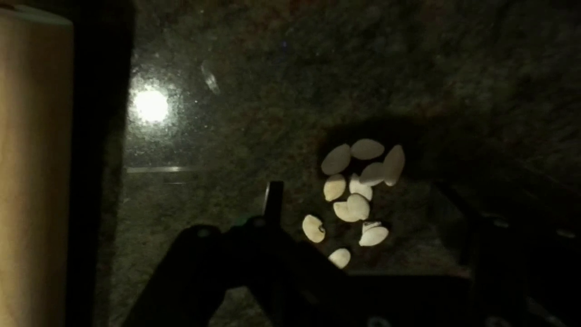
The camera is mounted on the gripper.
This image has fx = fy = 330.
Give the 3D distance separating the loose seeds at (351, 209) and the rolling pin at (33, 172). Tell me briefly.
It comes to 169 mm.

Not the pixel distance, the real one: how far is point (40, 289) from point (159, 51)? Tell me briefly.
About 152 mm apart.

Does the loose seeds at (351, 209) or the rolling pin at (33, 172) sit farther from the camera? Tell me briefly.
The loose seeds is more distant.

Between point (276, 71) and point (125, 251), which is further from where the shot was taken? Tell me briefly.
It's point (125, 251).

